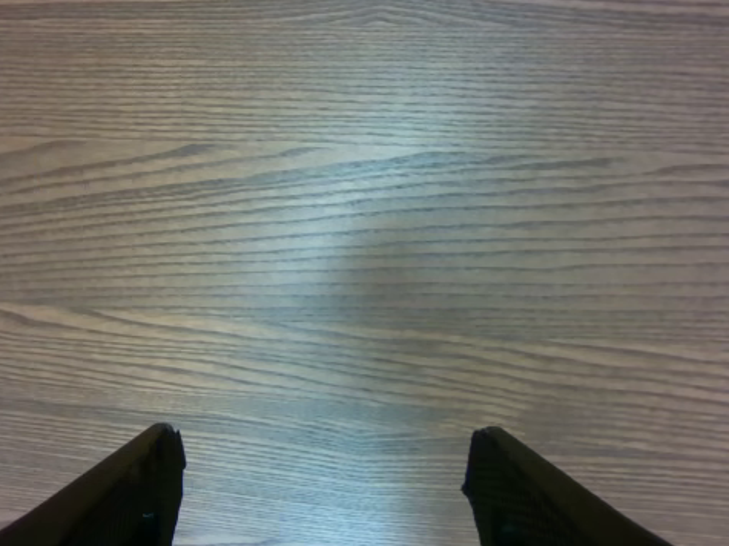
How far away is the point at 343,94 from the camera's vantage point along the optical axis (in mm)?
326

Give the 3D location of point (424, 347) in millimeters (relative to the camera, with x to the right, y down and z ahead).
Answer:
(40, 51, 343)

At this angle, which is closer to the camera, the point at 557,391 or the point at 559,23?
the point at 559,23

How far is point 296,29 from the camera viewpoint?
32.2 cm

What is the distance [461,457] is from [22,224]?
1.161ft

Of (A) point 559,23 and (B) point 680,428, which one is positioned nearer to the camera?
(A) point 559,23

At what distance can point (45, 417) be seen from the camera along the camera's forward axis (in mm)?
355

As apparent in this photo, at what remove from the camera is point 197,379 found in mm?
349

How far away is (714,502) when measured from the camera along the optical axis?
0.351 metres

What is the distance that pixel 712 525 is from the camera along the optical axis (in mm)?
352

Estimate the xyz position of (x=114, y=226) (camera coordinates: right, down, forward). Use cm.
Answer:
(-17.7, -3.3, 33.8)

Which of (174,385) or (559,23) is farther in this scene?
(174,385)

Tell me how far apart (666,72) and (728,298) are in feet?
0.486

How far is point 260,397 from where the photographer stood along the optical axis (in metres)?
0.349

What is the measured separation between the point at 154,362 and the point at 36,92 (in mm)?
208

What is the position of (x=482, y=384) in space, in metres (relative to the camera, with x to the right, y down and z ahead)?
(0.079, 0.075, 0.345)

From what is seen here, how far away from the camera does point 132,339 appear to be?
34.7 centimetres

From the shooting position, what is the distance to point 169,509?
0.291 ft

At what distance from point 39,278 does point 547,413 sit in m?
0.371

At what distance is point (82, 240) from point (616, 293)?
36.7cm

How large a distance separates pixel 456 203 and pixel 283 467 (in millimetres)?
221
